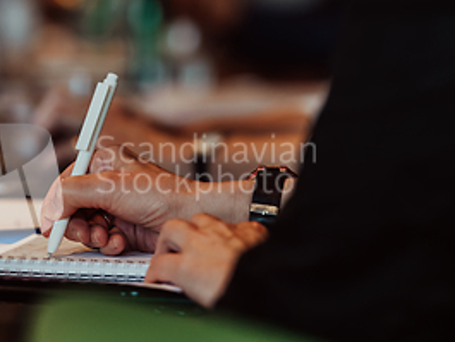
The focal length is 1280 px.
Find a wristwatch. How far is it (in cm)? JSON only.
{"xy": [268, 193], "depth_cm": 94.5}
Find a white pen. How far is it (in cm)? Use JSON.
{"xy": [86, 145], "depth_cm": 90.8}
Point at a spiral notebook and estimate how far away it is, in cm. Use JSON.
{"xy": [31, 262], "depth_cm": 89.3}
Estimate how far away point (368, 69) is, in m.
0.777
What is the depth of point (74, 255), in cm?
90.6
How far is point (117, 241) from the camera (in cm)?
92.7
